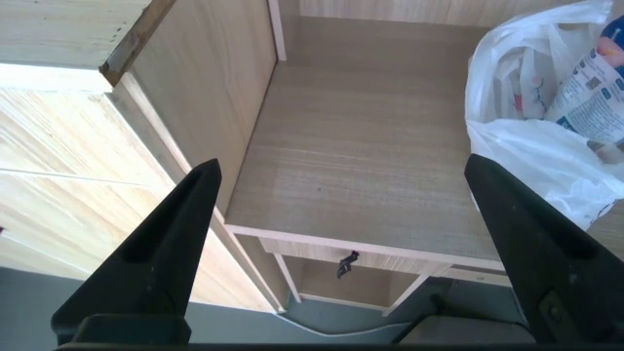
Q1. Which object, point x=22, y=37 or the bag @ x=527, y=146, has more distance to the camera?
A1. bag @ x=527, y=146

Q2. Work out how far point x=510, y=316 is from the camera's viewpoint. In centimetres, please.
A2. 95.8

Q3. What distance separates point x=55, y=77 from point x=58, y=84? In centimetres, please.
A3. 0.6

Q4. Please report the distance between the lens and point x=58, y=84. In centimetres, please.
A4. 20.8

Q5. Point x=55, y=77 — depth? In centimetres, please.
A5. 20.3

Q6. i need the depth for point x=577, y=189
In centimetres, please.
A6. 32.6

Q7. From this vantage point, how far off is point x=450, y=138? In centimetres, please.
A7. 47.0

